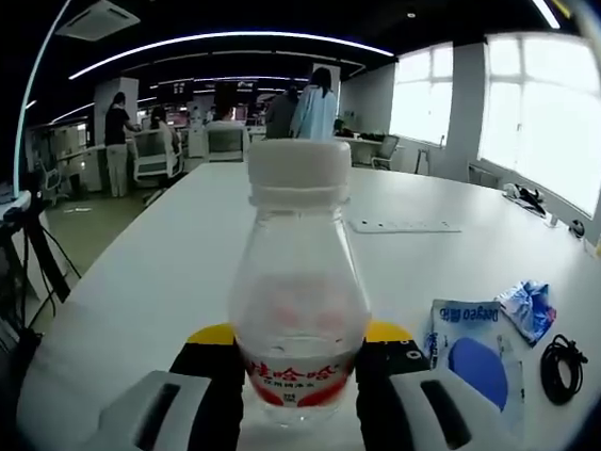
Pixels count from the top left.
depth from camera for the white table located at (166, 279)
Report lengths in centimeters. 24.8 centimeters.
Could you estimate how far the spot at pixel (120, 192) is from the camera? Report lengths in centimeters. 237.1 centimeters.
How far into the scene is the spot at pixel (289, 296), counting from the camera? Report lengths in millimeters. 66 millimeters.
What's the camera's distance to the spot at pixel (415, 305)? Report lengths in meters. 0.237 meters.
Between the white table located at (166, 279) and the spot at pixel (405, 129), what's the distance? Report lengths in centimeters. 465.3 centimeters.
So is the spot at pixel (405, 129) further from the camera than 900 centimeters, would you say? No.
